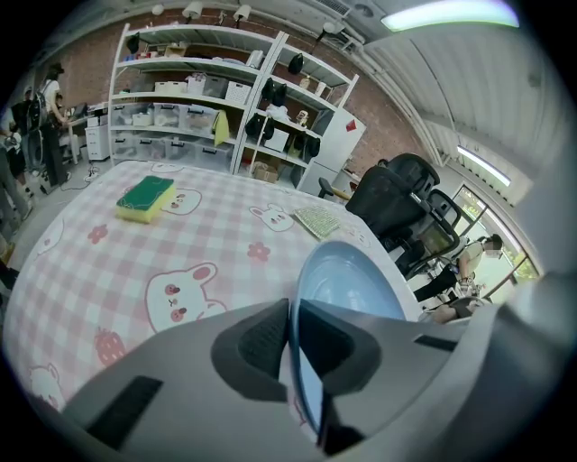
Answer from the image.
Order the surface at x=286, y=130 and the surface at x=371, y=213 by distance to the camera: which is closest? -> The surface at x=371, y=213.
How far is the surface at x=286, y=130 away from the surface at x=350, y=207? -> Roughly 157 centimetres.
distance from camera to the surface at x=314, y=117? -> Roughly 175 centimetres.
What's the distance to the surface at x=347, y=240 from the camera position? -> Roughly 33 centimetres.
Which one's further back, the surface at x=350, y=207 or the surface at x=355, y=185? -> The surface at x=355, y=185.
